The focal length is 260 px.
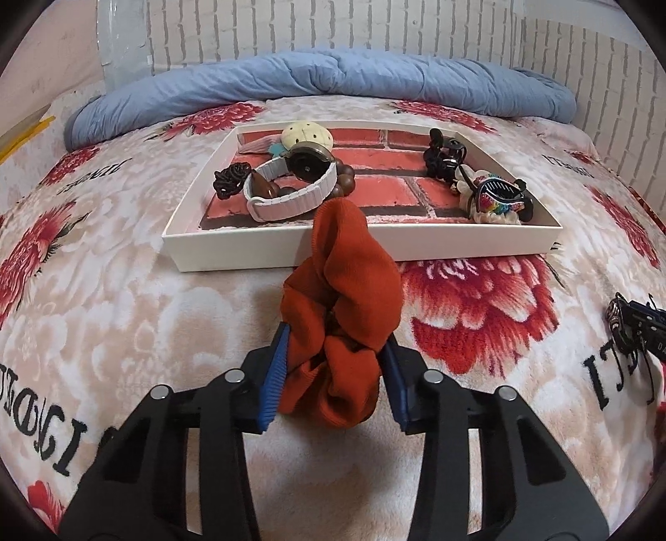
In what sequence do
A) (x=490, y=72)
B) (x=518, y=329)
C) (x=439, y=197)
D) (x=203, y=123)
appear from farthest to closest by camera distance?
1. (x=490, y=72)
2. (x=203, y=123)
3. (x=439, y=197)
4. (x=518, y=329)

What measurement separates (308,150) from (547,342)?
0.772 ft

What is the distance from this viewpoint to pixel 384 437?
0.328 feet

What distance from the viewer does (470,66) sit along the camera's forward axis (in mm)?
607

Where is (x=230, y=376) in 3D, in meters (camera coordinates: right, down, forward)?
(-0.034, 0.037, 0.075)

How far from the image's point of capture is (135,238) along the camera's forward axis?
0.185m

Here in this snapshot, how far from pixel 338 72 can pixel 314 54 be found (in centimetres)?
11.8

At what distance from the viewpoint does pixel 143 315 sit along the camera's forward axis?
0.446 ft

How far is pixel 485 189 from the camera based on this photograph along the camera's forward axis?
19.1 centimetres

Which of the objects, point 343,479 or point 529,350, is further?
point 529,350

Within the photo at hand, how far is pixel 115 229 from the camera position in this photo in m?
0.199

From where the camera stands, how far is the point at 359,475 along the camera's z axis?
0.087 meters

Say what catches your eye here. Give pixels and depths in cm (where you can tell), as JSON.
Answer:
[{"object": "rolled blue quilt", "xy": [333, 83], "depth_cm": 57.8}, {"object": "orange scrunchie", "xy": [354, 283], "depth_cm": 9.7}, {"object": "white tray", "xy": [291, 254], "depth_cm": 15.8}, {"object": "white-strap watch", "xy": [291, 192]}]

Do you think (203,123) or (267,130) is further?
(203,123)

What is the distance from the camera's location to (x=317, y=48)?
24.47 inches

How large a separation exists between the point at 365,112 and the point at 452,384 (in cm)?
53.5

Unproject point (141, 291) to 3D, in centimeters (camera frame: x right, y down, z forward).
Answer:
(-13.9, 1.9, 14.8)

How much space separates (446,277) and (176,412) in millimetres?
176
